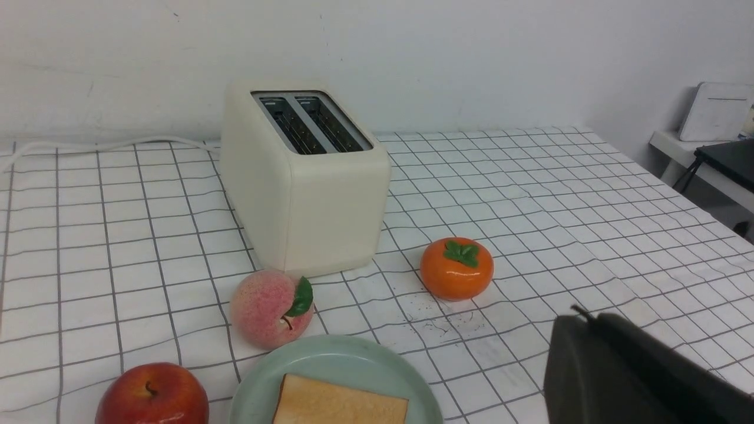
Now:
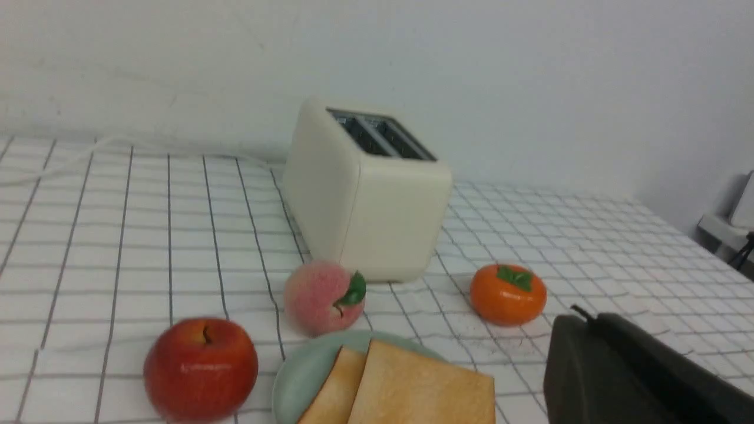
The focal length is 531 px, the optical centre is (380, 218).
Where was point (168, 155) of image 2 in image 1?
[97, 151]
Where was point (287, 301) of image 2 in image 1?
[235, 319]
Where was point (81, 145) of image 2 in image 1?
[1, 155]
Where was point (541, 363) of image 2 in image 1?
[491, 334]
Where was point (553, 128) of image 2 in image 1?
[499, 70]
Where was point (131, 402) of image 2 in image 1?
out of view
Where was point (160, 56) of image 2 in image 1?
[67, 52]
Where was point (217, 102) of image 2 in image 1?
[139, 90]
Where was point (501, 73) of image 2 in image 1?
[440, 22]
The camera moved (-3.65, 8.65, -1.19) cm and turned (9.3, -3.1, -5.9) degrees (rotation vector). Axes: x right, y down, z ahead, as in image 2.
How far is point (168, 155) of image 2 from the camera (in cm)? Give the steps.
In image 1: (97, 151)
Lens distortion: small
With the camera's turn undone = (97, 151) rotated by (-9.3, 3.1, 5.9) degrees = (139, 212)
Parallax in y = 212 - 155 = 57 px
Pixels from centre = 212 - 218 = -6 px
Depth = (focal length * move down - pixels from centre * move ahead) / parallax = (531 * 8.65 - (-6) * (-1.19)) / 57 = (4593.15 - 7.14) / 57 = 4586.01 / 57 = 80.5 cm
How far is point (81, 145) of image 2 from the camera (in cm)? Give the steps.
In image 1: (1, 155)
Lens distortion: small
With the camera's turn undone = (1, 155) rotated by (-9.3, 3.1, 5.9) degrees = (50, 207)
Parallax in y = 207 - 145 = 62 px
Pixels from centre = 207 - 218 = -11 px
Depth = (focal length * move down - pixels from centre * move ahead) / parallax = (531 * 8.65 - (-11) * (-1.19)) / 62 = (4593.15 - 13.09) / 62 = 4580.06 / 62 = 73.9 cm
